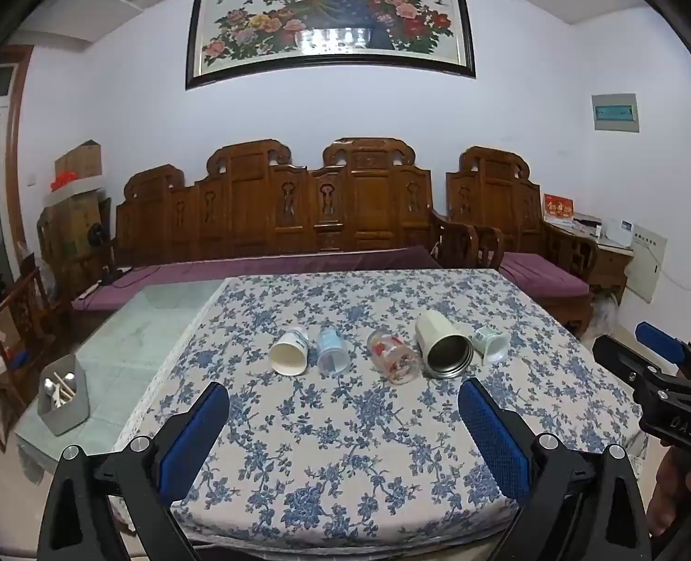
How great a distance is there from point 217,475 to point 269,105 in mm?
1733

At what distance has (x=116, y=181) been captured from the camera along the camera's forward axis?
1.486m

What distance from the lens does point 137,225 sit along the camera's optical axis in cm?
153.7

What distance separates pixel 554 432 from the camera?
1.041 ft

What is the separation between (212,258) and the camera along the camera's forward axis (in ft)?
5.209

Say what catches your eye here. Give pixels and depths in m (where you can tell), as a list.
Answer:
- small pale green cup (492, 344): 0.488 m
- bare glass tabletop (136, 330)
- clear blue cup (332, 351)
- white paper cup (290, 352): 0.484 m
- cream steel-lined tumbler (443, 344): 0.487 m
- floral tablecloth (345, 451): 0.341 m

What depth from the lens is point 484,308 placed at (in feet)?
2.328

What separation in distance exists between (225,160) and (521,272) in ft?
5.652

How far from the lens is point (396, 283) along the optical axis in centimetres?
87.0

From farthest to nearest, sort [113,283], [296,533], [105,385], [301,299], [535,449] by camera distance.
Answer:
1. [113,283]
2. [301,299]
3. [105,385]
4. [296,533]
5. [535,449]

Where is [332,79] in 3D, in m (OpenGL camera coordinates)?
(-0.076, 1.180, -1.367)

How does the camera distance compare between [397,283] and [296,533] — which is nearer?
[296,533]

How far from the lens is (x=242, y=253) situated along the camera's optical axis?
5.189ft

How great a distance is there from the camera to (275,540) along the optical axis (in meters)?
0.223

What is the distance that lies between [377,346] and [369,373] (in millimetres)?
52

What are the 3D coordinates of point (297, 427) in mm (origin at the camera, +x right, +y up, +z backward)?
(-72, -219, -381)

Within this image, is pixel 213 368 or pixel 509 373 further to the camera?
pixel 213 368

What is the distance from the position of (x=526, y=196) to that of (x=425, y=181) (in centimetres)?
71.4
